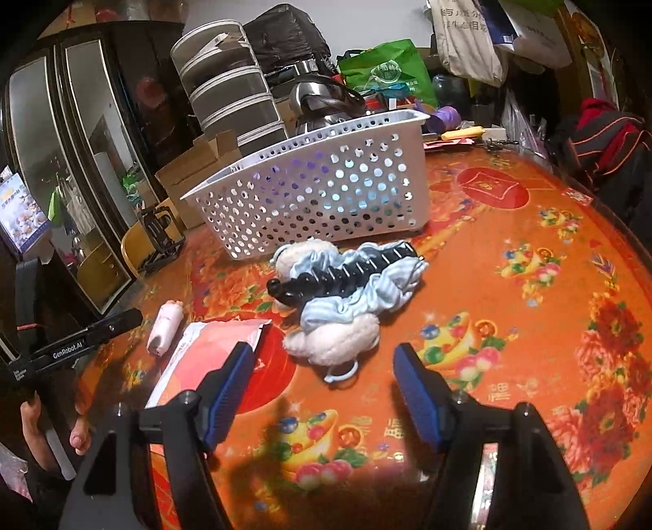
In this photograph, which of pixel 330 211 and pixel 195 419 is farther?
pixel 330 211

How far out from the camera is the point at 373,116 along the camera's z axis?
337mm

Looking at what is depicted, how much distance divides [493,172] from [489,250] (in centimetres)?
24.7

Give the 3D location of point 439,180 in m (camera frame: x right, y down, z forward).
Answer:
(0.194, -0.167, 0.363)

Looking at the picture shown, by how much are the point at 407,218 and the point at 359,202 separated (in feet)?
0.177

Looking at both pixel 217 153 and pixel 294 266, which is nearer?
pixel 294 266

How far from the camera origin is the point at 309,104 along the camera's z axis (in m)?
0.421

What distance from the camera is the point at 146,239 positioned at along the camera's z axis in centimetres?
62.2

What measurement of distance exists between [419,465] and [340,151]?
0.245 meters

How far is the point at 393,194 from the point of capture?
9.10 inches

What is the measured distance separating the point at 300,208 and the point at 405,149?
0.405 feet

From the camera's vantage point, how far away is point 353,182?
0.227 m

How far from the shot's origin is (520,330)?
0.135m

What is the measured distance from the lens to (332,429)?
138 millimetres

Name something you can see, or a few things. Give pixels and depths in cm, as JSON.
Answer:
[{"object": "white basket", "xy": [326, 192], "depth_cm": 23.9}, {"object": "plush toy", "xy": [338, 326], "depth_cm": 14.5}]

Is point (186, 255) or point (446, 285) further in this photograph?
point (186, 255)

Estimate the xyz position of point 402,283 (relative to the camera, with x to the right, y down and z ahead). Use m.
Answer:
(0.058, 0.002, 0.176)

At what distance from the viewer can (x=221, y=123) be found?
567mm
